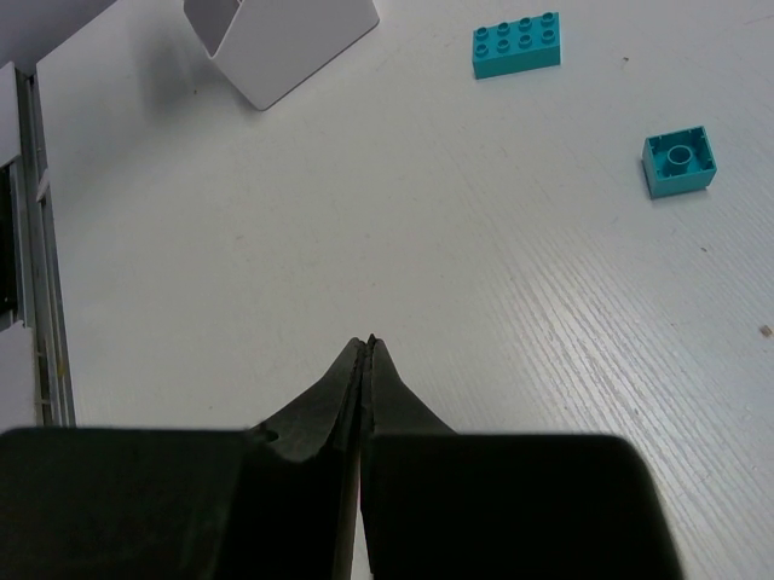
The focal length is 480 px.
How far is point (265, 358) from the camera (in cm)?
36.4
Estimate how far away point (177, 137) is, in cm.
48.5
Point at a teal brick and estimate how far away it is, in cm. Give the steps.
Pixel: (527, 42)
Edges: (473, 53), (558, 37)
Apparent size = sqrt((558 - 473)^2 + (53 - 37)^2) = 86 px
True size ≈ 6.1 cm
Depth = focal length * true size / apparent size = 480 * 6.1 / 86 = 34.0 cm
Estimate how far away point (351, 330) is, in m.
0.34
